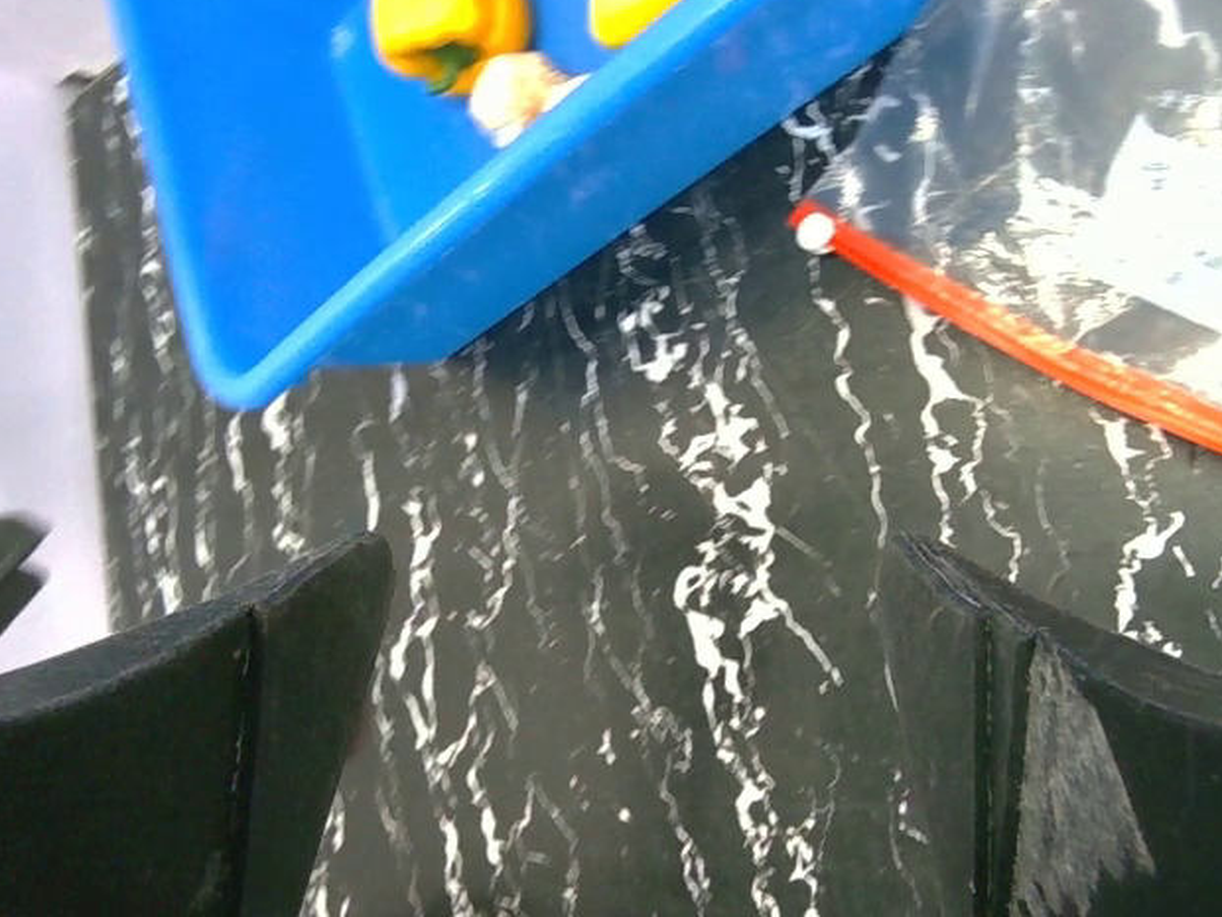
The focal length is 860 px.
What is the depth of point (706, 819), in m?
0.403
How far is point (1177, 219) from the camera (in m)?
0.294
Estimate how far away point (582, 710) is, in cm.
44.3
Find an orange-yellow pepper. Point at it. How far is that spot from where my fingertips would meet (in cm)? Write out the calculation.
Where the fingertips would meet: at (631, 551), depth ≈ 14.9 cm
Orange-yellow pepper: at (448, 14), depth ≈ 41.5 cm
Forward = object depth - fingertip depth = 41.5 - 14.9 = 26.6 cm
Right of the fingertips ≈ -10.4 cm
Down from the fingertips ≈ -23.1 cm
Distance = √(forward² + right² + down²) = √(26.6² + (-10.4)² + (-23.1)²) = 36.7 cm
